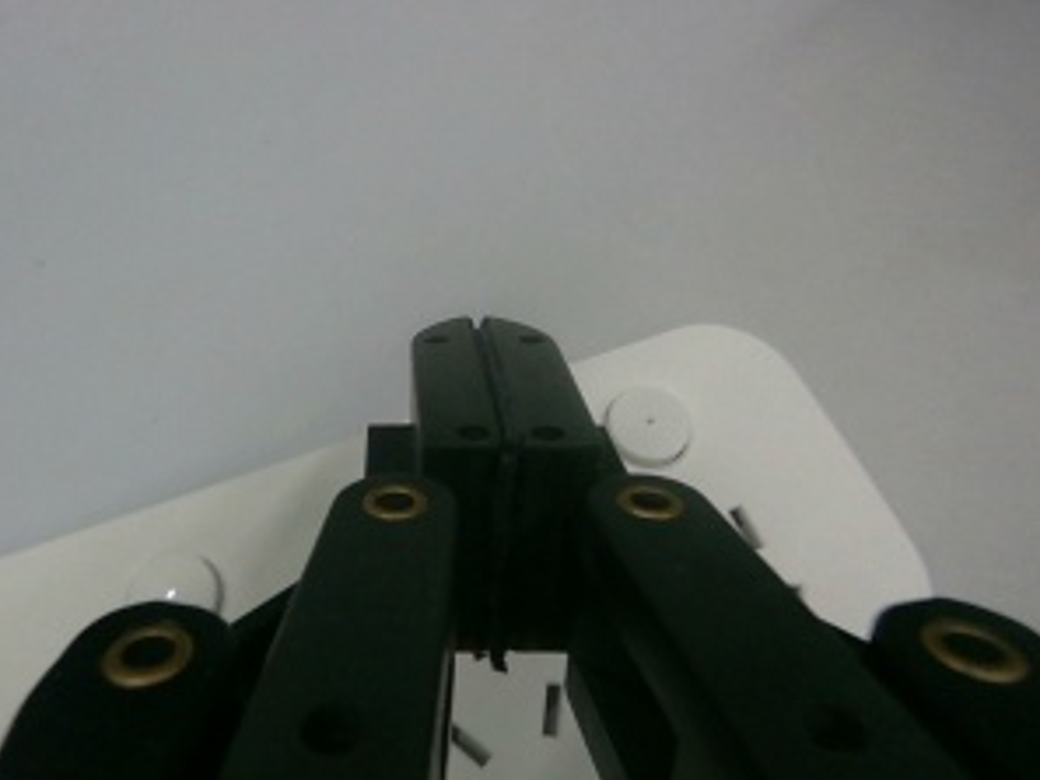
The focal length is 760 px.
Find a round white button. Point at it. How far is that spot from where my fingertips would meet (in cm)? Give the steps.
Where the fingertips would meet: pixel (491, 433), depth ≈ 11.2 cm
Round white button: pixel (649, 421), depth ≈ 13.5 cm
Ahead = object depth - fingertip depth = 13.5 - 11.2 = 2.3 cm
Right of the fingertips ≈ 3.0 cm
Down from the fingertips ≈ -0.2 cm
Total distance = √(ahead² + right² + down²) = √(2.3² + 3.0² + (-0.2)²) = 3.8 cm
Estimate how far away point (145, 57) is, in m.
0.23
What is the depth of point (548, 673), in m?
0.12
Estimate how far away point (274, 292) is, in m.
0.19
